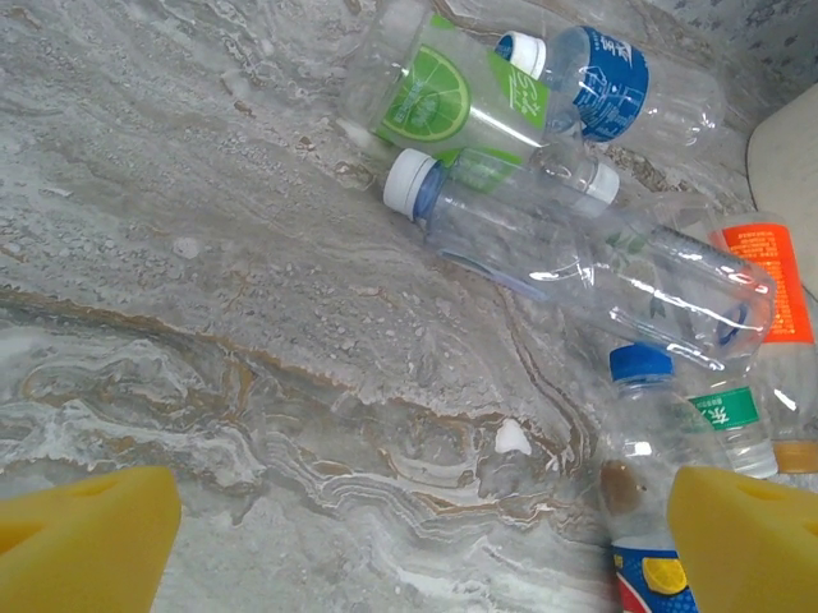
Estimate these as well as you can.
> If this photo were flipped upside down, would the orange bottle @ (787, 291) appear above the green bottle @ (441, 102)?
yes
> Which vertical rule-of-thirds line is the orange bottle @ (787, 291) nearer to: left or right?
right
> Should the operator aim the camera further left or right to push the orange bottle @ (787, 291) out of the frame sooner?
left
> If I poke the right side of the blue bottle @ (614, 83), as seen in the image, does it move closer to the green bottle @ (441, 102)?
yes
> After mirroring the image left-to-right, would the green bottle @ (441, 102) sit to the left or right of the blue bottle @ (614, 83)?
right
